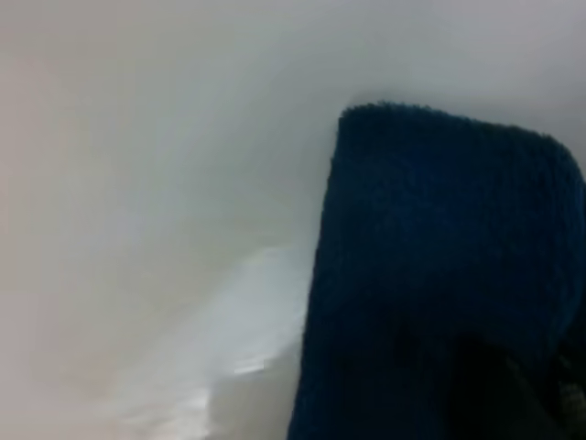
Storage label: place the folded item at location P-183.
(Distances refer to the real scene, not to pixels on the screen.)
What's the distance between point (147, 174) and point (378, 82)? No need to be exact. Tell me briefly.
Roughly 6 cm in a straight line.
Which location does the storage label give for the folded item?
P-183
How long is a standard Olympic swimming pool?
50 metres
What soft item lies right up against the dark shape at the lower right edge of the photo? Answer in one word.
Cloth
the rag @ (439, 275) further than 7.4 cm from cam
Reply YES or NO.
YES
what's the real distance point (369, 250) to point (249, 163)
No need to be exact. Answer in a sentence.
My estimate is 4 cm.
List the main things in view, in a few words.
Dark blue cloth, pale shiny surface
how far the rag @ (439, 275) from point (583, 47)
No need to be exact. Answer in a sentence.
I get 7 cm.
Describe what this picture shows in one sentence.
A dark blue, fuzzy-edged folded cloth is seen close up against a pale, glossy surface, with a dark shape in the lower right corner.
